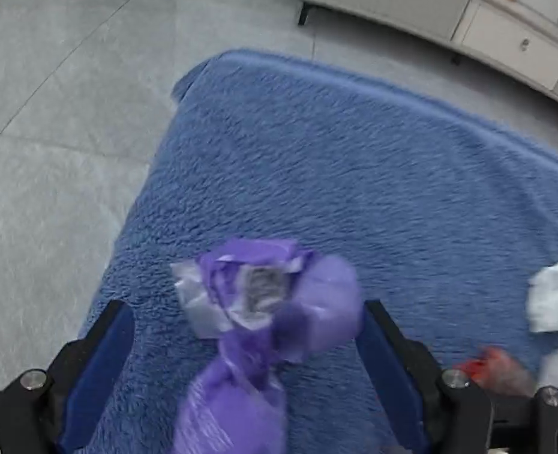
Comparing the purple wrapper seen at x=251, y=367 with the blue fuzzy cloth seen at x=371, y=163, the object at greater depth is the blue fuzzy cloth.
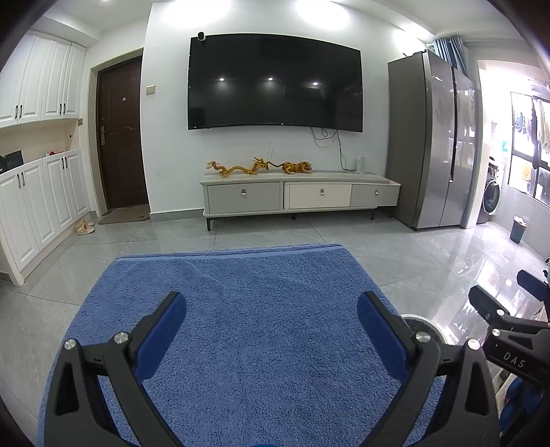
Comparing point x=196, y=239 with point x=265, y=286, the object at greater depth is point x=196, y=239.
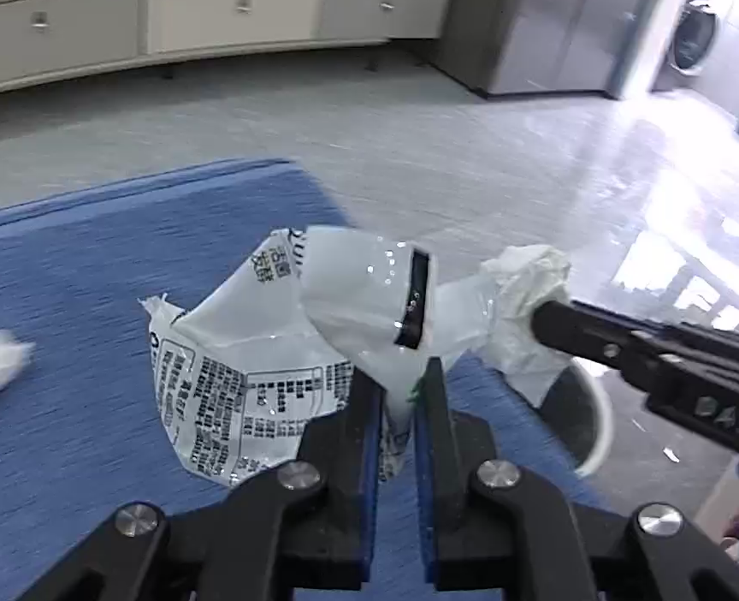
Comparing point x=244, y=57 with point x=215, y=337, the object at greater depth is point x=244, y=57.
